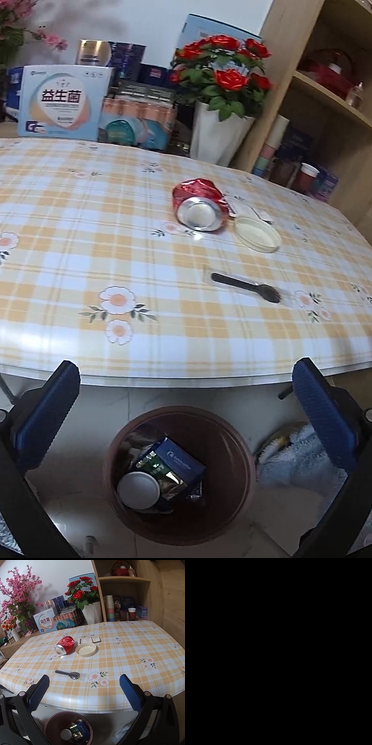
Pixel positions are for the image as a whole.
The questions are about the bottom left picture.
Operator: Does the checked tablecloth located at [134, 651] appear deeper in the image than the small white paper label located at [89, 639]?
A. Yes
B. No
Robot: B
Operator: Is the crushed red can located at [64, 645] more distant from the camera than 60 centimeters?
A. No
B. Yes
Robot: A
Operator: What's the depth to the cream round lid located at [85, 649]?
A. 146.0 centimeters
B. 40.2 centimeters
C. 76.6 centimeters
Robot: B
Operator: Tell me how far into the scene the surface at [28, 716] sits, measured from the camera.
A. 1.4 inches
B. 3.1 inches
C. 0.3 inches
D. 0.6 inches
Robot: A
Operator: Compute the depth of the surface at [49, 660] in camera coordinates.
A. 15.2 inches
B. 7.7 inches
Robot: A
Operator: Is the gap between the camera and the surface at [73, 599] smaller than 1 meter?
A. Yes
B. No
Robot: A
